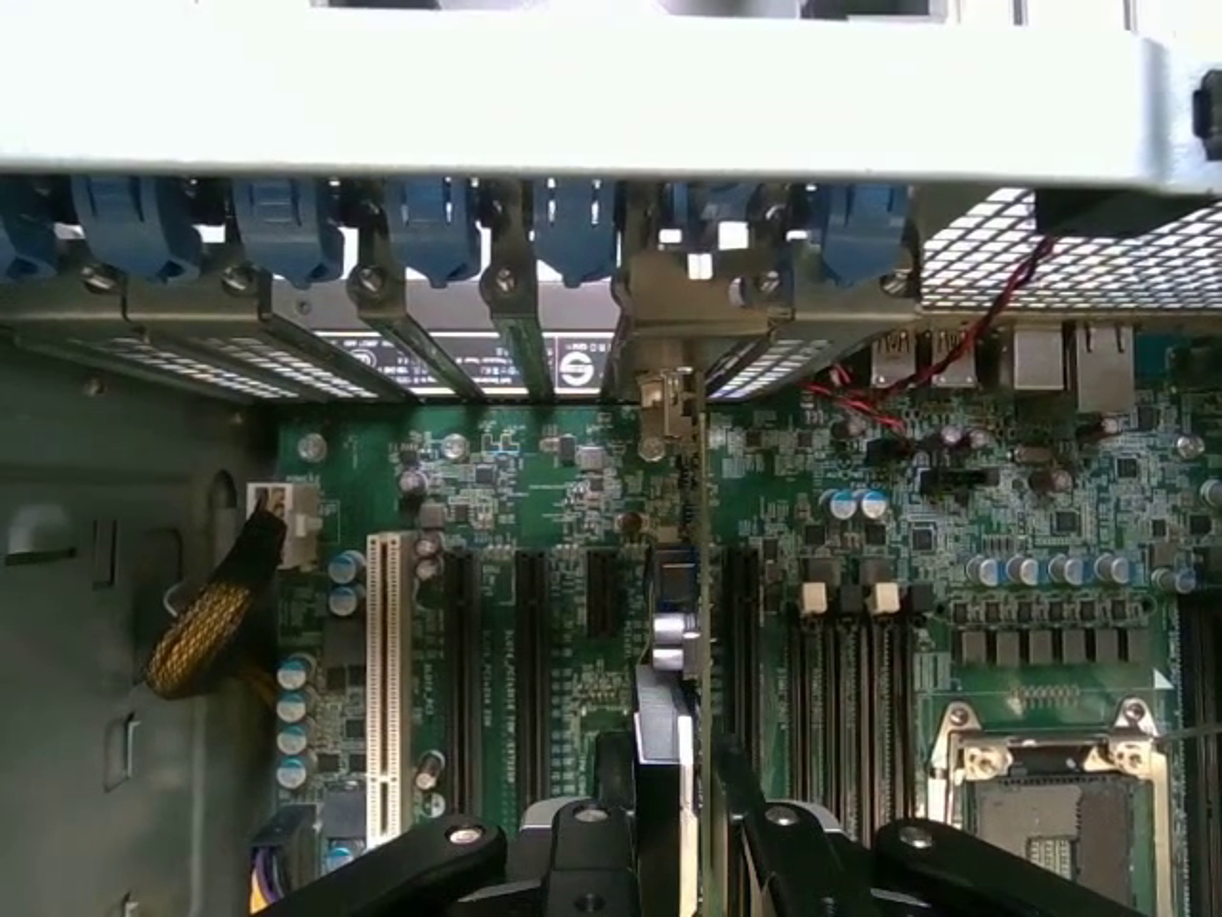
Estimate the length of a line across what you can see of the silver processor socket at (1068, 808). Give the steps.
Actual size ≈ 7.8 cm
Opposite edges: (926, 812), (1171, 806)
Apparent size = sqrt((1171 - 926)^2 + (812 - 806)^2) = 245 px
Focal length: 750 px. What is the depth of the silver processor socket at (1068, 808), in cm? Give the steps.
Distance = focal length * actual size / apparent size = 750 * 7.8 / 245 = 23.9 cm
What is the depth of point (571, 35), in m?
0.074
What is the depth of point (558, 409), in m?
0.227
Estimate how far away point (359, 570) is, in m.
0.218
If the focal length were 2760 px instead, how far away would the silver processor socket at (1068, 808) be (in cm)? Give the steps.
Distance = focal length * actual size / apparent size = 2760 * 7.8 / 245 = 87.9 cm
